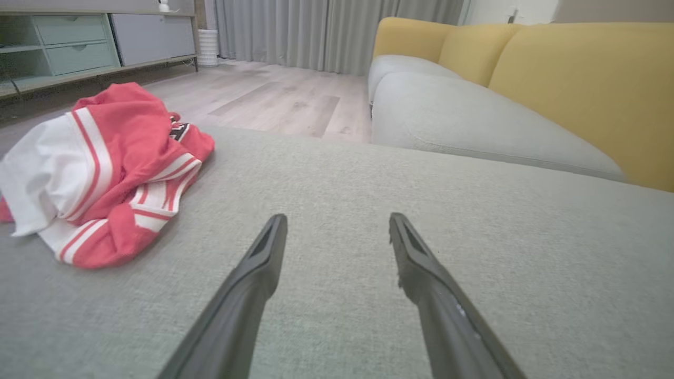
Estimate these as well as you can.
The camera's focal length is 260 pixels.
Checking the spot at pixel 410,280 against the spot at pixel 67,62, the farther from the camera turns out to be the spot at pixel 67,62.
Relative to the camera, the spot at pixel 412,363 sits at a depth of 6 in.
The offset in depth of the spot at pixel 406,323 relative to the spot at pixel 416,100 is -26 in.
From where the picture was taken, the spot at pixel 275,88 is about 90 in away.
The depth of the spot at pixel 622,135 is 25 in.
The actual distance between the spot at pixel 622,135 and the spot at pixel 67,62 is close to 97 in.
